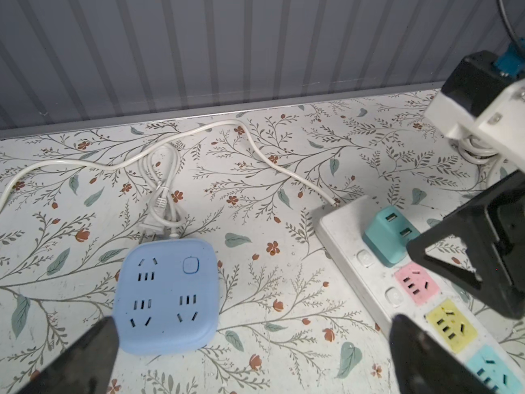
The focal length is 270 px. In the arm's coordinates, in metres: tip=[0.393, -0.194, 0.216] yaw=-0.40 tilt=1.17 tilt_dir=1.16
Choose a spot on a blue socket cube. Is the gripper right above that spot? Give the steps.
Blue socket cube: at (166, 298)
Going straight down, the gripper lands at: (245, 391)
Gap right in the picture ~ -0.076 m
Gap up in the picture ~ 0.064 m
Picture right, in the arm's axes = (cos(yaw), sin(yaw)) = (cos(-0.40), sin(-0.40)) = (0.921, -0.389)
Picture up, in the arm's axes = (-sin(yaw), cos(yaw)) = (0.389, 0.921)
Move = gap right * picture right + gap up * picture up = -0.076 * (0.921, -0.389) + 0.064 * (0.389, 0.921) = (-0.045, 0.089) m
New position = tip + move = (0.393, -0.194) + (-0.045, 0.089) = (0.348, -0.105) m
Length of the move = sqrt((-0.045)**2 + 0.089**2) = 0.100 m
Lined up (within 0.02 m)? 0.100 >= 0.02, so no
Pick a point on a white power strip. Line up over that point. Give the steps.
White power strip: at (343, 231)
Going straight down, the gripper lands at: (245, 391)
Gap right in the picture ~ 0.109 m
Gap up in the picture ~ 0.133 m
Picture right, in the arm's axes = (cos(yaw), sin(yaw)) = (cos(-0.40), sin(-0.40)) = (0.921, -0.389)
Picture up, in the arm's axes = (-sin(yaw), cos(yaw)) = (0.389, 0.921)
Move = gap right * picture right + gap up * picture up = 0.109 * (0.921, -0.389) + 0.133 * (0.389, 0.921) = (0.152, 0.080) m
New position = tip + move = (0.393, -0.194) + (0.152, 0.080) = (0.545, -0.114) m
Length of the move = sqrt(0.152**2 + 0.080**2) = 0.172 m
Lined up before moving (within 0.02 m)? 0.172 >= 0.02, so no
